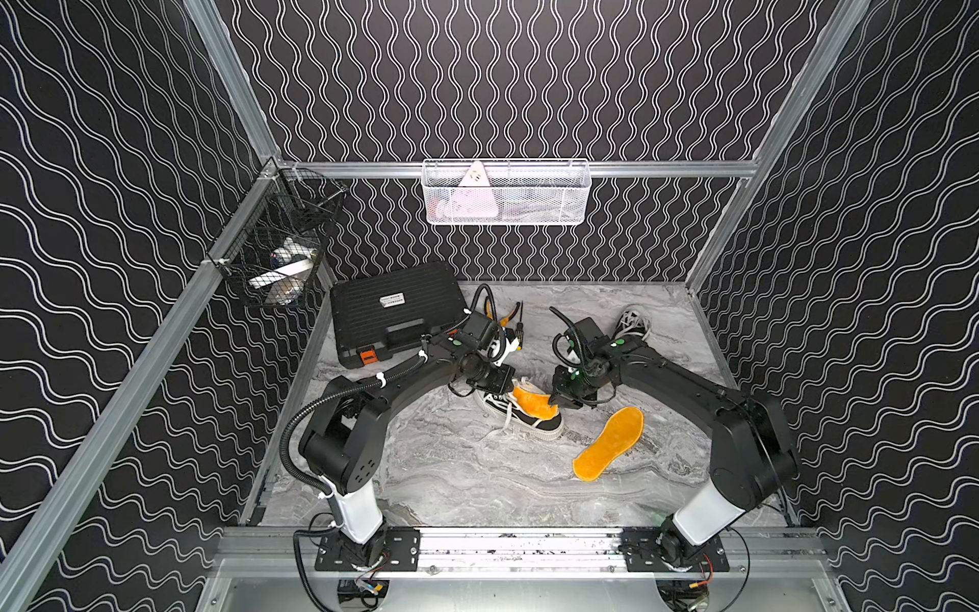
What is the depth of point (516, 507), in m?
0.814
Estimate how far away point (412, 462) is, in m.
0.873
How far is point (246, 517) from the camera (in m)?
0.843
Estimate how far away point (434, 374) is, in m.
0.601
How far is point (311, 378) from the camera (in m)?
1.019
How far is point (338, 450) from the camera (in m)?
0.482
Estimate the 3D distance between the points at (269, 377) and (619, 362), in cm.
82.1
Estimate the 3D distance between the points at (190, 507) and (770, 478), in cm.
93.4
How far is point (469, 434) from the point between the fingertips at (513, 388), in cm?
15.8
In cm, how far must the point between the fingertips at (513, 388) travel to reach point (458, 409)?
16.6
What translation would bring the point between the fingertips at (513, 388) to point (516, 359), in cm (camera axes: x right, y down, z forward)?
1.7, -5.1, 16.0
